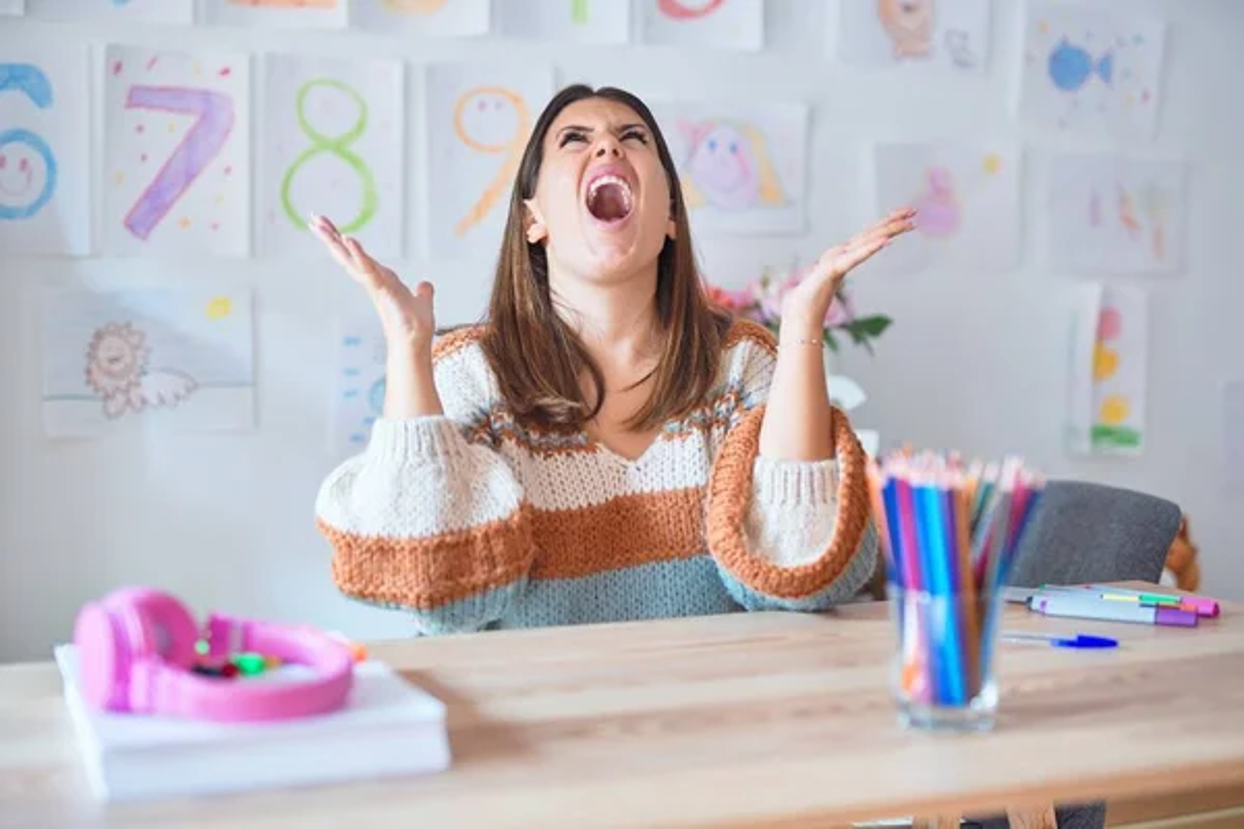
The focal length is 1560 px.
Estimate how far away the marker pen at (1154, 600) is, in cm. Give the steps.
Opposite edges: (1088, 587), (1220, 610)
True size parallel to the image plane ≈ 10.8 cm
Size in the image = √((1220 - 1088)² + (610 - 587)²) = 134 px
Distance = focal length · true size / size in the image = 1560 · 10.8 / 134 = 125.7 cm
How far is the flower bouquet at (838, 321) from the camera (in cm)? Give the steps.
Opposite edges: (707, 285), (885, 332)
True size parallel to the image plane ≈ 28.9 cm
Size in the image = √((885 - 707)² + (332 - 285)²) = 184 px
Distance = focal length · true size / size in the image = 1560 · 28.9 / 184 = 245.0 cm
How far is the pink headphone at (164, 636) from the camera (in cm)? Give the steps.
Opposite edges: (75, 645), (354, 671)
True size parallel to the image plane ≈ 14.3 cm
Size in the image = √((354 - 75)² + (671 - 645)²) = 280 px
Distance = focal length · true size / size in the image = 1560 · 14.3 / 280 = 79.7 cm
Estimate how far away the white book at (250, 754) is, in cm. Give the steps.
Opposite edges: (70, 719), (447, 719)
True size parallel to the image plane ≈ 18.3 cm
Size in the image = 447 - 70 = 377 px
Distance = focal length · true size / size in the image = 1560 · 18.3 / 377 = 75.7 cm
